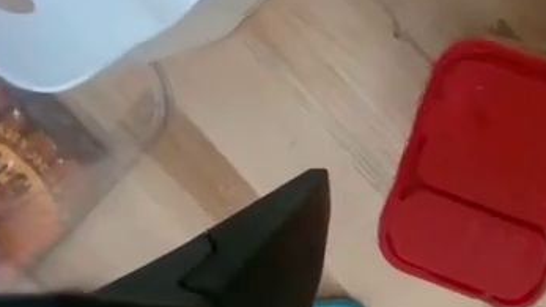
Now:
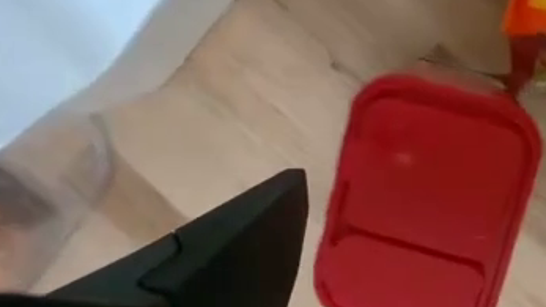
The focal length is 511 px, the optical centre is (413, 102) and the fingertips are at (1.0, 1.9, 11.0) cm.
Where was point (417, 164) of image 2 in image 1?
[495, 126]
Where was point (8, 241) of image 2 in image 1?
[64, 175]
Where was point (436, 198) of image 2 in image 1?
[509, 161]
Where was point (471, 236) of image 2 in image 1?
[538, 202]
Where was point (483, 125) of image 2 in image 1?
out of view
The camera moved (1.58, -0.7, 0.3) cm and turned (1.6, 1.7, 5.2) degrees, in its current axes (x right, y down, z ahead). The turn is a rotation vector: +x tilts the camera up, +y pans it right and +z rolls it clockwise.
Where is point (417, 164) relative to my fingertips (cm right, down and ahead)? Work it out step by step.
In image 1: (495, 126)
Lens distortion: small
Without the rotation = (495, 126) rotated by (-1.6, -1.7, -5.2) degrees = (482, 133)
Parallax in x = 482 - 417 = 65 px
Pixels from centre = 482 - 413 = 69 px
Depth = (focal length * move right - pixels from centre * move ahead) / parallax = (511 * 1.58 - 69 * 0.3) / 65 = (807.38 - 20.7) / 65 = 786.68 / 65 = 12.1 cm
Right of the camera = (x - centre x) * depth / focal length = (417 - 413) * 12.1 / 511 = 0.1 cm
Down from the camera = (y - centre y) * depth / focal length = (164 - 102) * 12.1 / 511 = 1.5 cm
Offset = (right, down, depth) - fingertips = (0.1, 1.5, 12.1) - (1.0, 1.9, 11.0) = (-0.9, -0.4, 1.1) cm
Between the fingers? maybe
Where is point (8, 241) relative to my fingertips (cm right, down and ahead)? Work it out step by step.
In image 1: (64, 175)
Lens distortion: small
Without the rotation = (64, 175) rotated by (-1.6, -1.7, -5.2) degrees = (48, 224)
Parallax in x = 48 - 8 = 40 px
Pixels from centre = 48 - 413 = -365 px
Depth = (focal length * move right - pixels from centre * move ahead) / parallax = (511 * 1.58 - (-365) * 0.3) / 40 = (807.38 - (-109.5)) / 40 = 916.88 / 40 = 22.9 cm
Right of the camera ~ -18.5 cm
Down from the camera ~ 6.3 cm
Offset = (right, down, depth) - fingertips = (-18.5, 6.3, 22.9) - (1.0, 1.9, 11.0) = (-19.5, 4.4, 11.9) cm
Between the fingers? no
